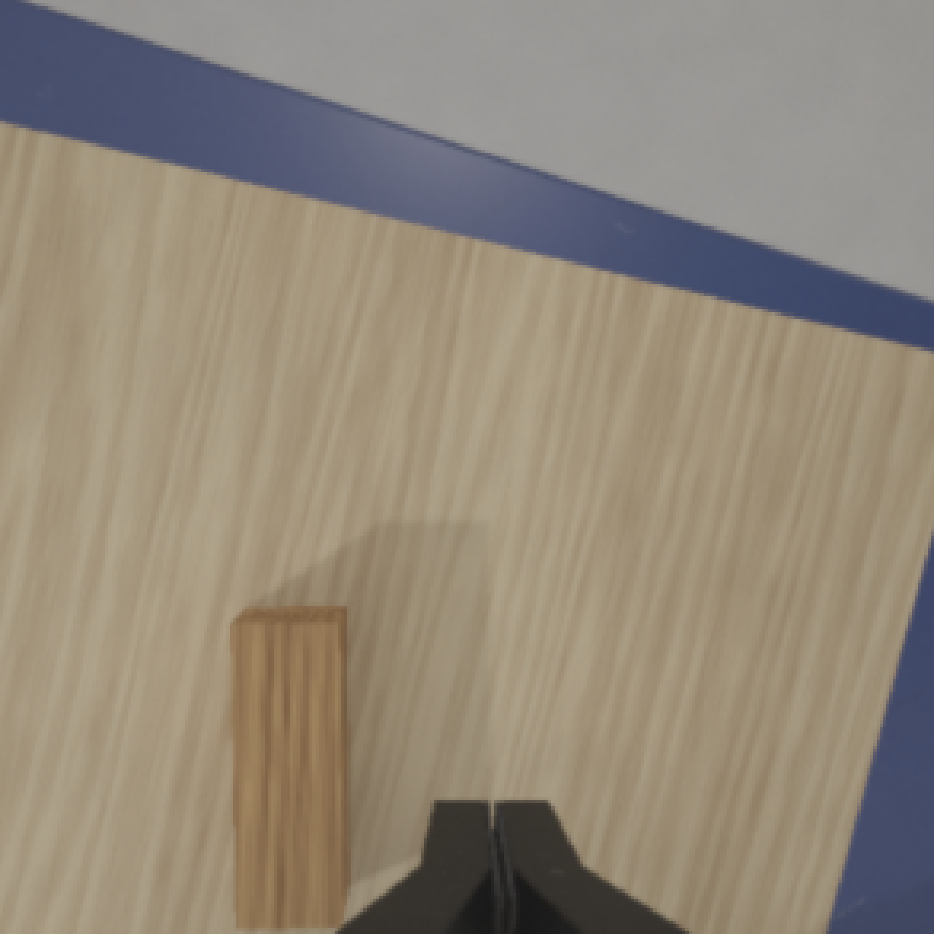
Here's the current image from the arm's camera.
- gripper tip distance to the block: 79 millimetres
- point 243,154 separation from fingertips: 170 millimetres
